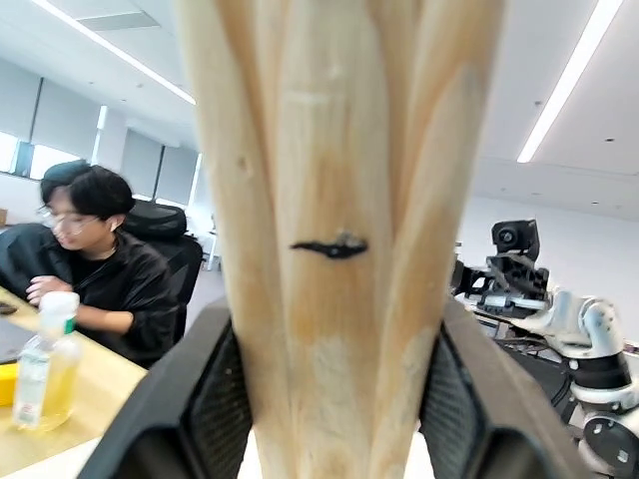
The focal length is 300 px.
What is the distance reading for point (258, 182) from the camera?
0.181 feet

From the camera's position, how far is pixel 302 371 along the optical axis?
6.7cm

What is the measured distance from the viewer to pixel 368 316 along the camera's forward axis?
0.061 meters

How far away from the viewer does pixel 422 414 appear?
7.7 centimetres

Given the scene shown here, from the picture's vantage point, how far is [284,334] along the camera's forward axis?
0.210ft

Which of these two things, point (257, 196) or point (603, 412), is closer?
point (257, 196)

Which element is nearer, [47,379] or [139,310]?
[47,379]

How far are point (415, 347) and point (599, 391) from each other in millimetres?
428

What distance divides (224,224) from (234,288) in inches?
0.54

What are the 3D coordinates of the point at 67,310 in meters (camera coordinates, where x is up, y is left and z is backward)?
(-0.072, 0.400, -0.460)

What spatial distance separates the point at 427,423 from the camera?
0.073 metres

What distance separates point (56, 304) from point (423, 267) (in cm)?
57.9

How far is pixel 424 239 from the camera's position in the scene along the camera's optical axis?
0.189 ft

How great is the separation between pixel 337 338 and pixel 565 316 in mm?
361

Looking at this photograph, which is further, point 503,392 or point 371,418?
point 371,418

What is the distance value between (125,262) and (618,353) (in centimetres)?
120.0

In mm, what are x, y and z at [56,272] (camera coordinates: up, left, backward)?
(-29, 841, -927)

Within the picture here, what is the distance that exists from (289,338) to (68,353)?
57.3cm

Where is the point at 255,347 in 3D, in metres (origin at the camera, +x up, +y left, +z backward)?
(-0.019, 0.017, -0.067)

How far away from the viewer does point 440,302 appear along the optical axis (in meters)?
0.063

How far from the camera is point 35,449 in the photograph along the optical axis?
402 mm

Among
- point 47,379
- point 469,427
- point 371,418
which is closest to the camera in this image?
point 469,427

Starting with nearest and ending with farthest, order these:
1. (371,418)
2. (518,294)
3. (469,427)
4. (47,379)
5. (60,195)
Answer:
(469,427) < (371,418) < (518,294) < (47,379) < (60,195)
